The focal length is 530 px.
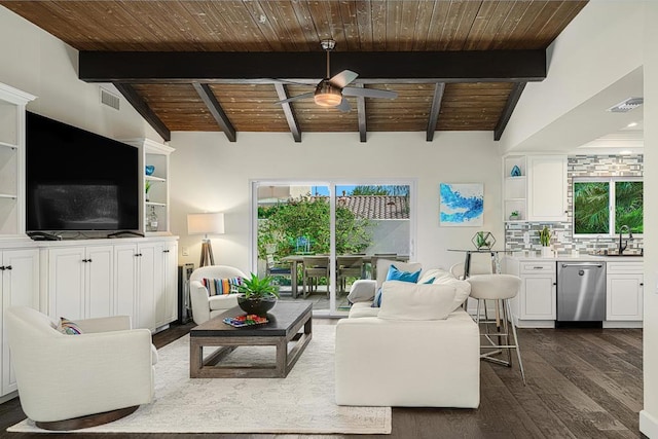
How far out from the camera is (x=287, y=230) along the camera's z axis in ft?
25.2

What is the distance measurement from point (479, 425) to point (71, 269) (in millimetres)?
3486

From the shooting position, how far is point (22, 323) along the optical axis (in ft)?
10.8

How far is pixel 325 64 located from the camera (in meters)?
5.43

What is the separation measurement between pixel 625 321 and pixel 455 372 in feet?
13.3

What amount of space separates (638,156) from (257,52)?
5347 millimetres

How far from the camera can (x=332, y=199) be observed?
24.9 feet

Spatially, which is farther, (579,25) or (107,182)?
(107,182)

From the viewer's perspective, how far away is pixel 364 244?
24.9 ft

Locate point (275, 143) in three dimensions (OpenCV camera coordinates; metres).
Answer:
(-0.77, -1.08, 7.59)

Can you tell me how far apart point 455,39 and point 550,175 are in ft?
9.15

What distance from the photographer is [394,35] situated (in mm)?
5020

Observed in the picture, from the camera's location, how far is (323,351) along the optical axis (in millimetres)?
5414

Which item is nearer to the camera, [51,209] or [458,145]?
[51,209]

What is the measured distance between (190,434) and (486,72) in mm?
4291

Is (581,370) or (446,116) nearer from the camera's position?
(581,370)

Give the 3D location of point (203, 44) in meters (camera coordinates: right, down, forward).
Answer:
(-1.25, -1.74, 5.32)

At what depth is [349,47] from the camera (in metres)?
5.36

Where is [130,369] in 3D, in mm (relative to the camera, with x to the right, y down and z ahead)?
(-1292, 975, 3475)

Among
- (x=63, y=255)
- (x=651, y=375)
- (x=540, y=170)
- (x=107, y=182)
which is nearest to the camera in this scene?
(x=651, y=375)

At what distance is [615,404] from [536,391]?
21.3 inches

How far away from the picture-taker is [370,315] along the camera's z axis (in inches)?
184

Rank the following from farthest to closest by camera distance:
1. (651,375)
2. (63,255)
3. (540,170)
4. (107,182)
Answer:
(540,170), (107,182), (63,255), (651,375)
